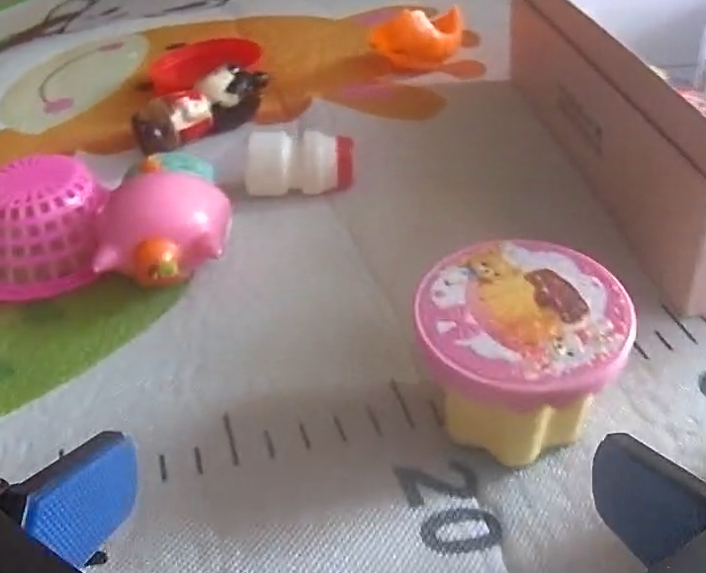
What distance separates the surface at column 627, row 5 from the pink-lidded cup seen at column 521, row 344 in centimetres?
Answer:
26.8 cm.
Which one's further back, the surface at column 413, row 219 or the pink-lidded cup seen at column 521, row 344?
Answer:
The surface at column 413, row 219.
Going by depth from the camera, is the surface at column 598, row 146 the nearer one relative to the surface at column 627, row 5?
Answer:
Yes.
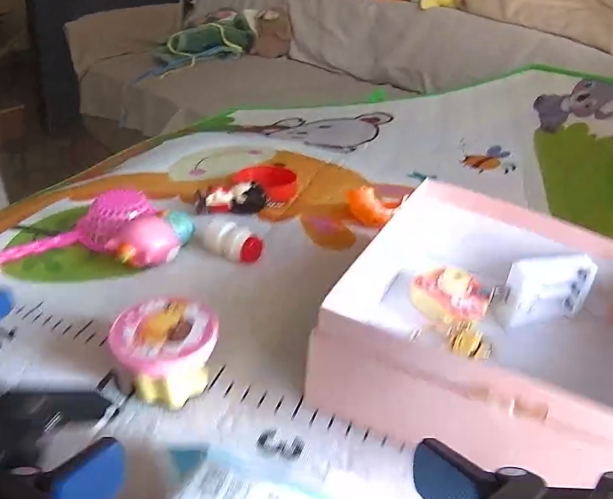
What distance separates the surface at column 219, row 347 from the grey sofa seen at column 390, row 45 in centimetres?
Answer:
132.4 cm.
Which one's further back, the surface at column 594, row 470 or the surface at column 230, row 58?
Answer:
The surface at column 230, row 58.
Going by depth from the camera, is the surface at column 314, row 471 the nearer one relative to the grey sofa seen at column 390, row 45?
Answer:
Yes.
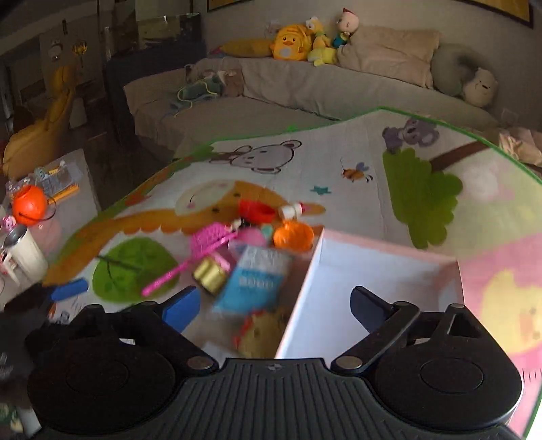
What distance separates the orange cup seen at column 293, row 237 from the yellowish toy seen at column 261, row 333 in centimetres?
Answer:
16.8 cm.
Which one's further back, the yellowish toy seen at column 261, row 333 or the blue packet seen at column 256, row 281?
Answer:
The blue packet.
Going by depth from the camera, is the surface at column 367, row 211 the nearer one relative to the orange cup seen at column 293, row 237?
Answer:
No.
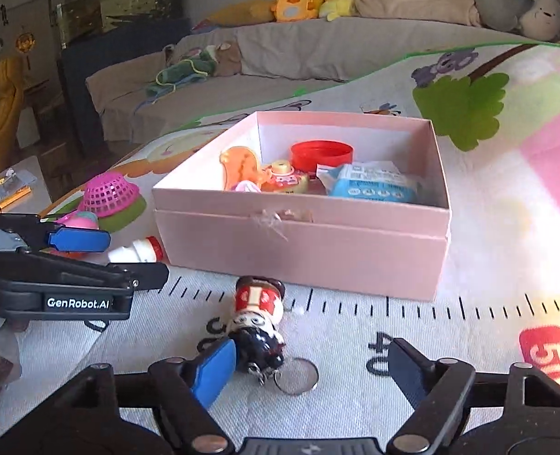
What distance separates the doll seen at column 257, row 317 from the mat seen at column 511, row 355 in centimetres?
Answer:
14.8 cm.
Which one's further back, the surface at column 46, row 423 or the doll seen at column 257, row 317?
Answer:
The doll seen at column 257, row 317.
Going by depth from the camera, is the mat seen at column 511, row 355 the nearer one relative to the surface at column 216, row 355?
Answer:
No.
